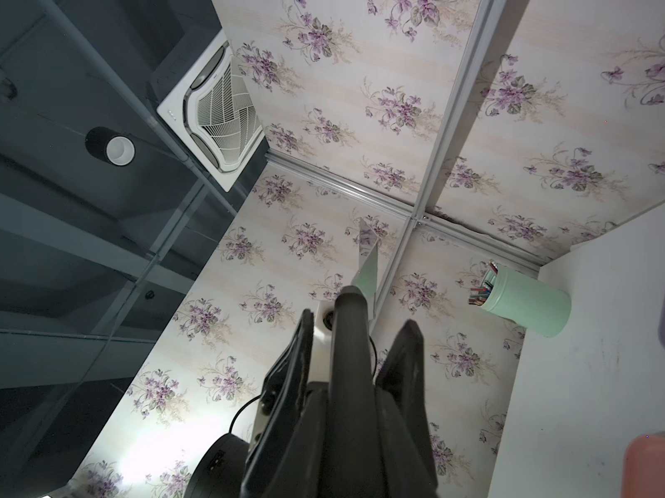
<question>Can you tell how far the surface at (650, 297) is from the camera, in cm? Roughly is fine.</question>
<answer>Looks like 40 cm.</answer>
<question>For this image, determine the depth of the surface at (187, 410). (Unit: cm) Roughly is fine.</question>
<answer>I'd say 79 cm.</answer>
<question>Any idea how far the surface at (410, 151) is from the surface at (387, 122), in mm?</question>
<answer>Roughly 96 mm in a straight line.</answer>
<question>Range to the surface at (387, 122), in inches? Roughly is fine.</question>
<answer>That's 26 in.</answer>
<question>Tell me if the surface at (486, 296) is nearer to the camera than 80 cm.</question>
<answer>Yep.</answer>
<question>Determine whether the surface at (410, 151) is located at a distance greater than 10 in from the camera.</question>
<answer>Yep.</answer>
